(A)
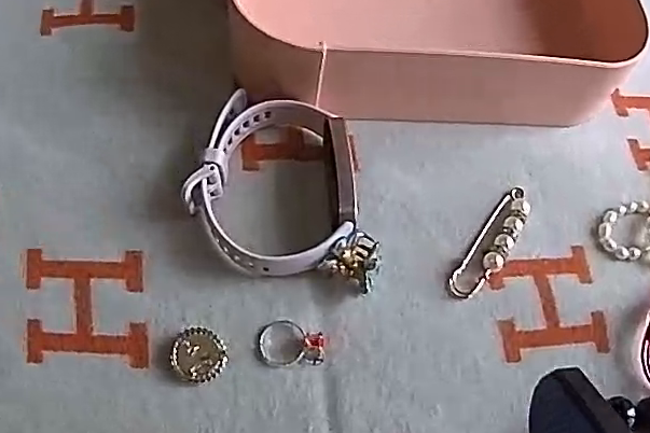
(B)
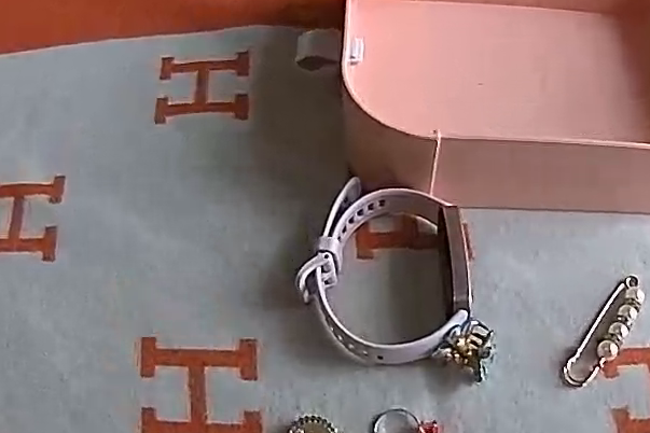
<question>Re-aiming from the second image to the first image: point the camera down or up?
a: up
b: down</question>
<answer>b</answer>
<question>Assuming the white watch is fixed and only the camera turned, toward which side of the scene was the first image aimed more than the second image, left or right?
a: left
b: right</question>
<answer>b</answer>
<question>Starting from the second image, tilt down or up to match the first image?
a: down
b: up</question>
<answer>a</answer>
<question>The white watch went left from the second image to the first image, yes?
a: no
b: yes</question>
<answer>b</answer>
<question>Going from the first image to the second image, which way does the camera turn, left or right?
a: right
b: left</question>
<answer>b</answer>
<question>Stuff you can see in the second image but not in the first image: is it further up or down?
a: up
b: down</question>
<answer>a</answer>
